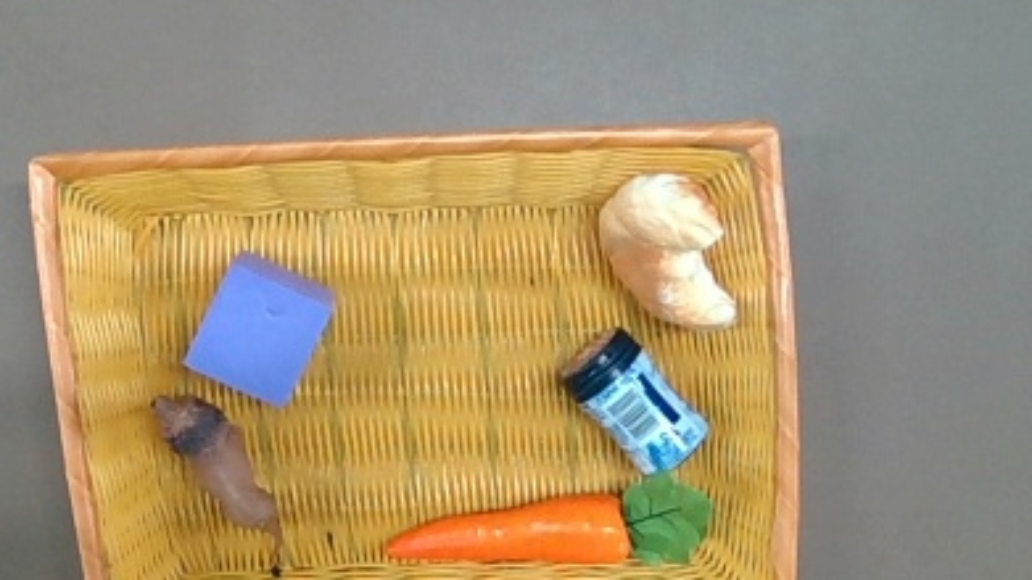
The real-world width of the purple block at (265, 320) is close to 0.058 m.
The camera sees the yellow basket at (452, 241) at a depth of 0.594 m.
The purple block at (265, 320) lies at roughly 0.541 m from the camera.
